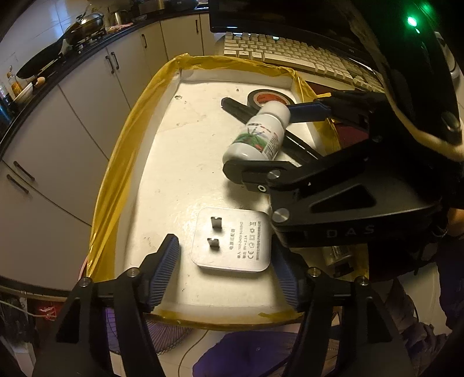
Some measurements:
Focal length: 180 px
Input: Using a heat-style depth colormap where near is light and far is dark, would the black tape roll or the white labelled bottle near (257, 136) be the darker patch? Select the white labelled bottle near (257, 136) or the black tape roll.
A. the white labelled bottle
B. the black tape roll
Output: B.
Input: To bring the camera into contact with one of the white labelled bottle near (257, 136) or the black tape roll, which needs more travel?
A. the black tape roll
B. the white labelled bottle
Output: A.
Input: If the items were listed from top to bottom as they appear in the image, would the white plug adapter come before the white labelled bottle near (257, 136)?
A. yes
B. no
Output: B.
